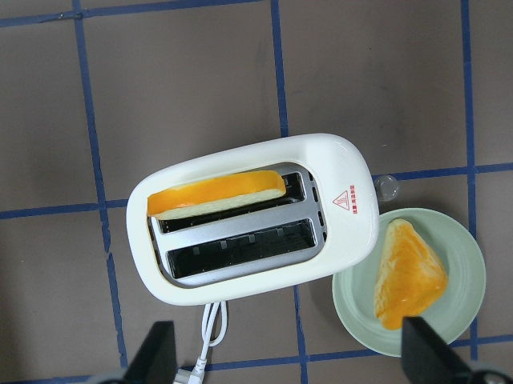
* **offset from gripper axis to the silver knob located at [388, 185] (inches; positive means right and down):** [4.2, -1.8]
* **viewer distance to the silver knob located at [388, 185] (inches):** 13.5
